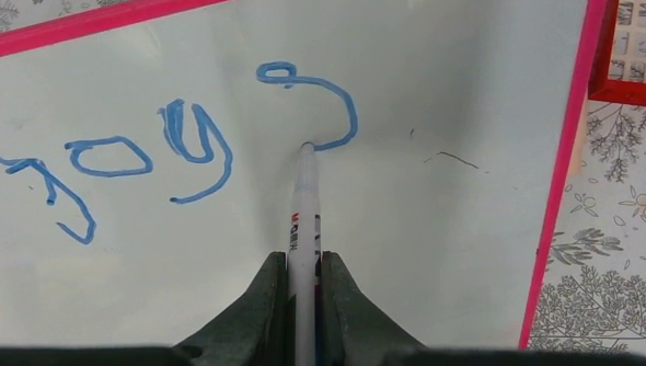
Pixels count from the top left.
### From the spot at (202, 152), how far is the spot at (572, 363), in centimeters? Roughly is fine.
16cm

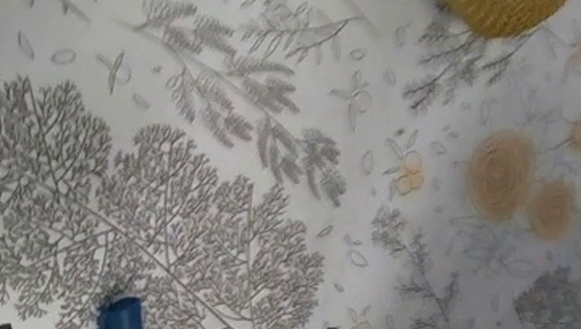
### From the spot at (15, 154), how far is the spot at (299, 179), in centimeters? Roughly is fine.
11cm

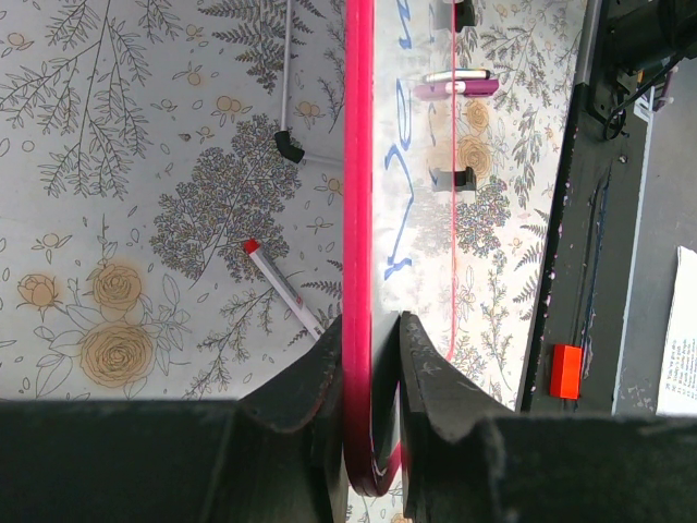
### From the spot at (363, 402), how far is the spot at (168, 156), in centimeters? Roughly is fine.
27cm

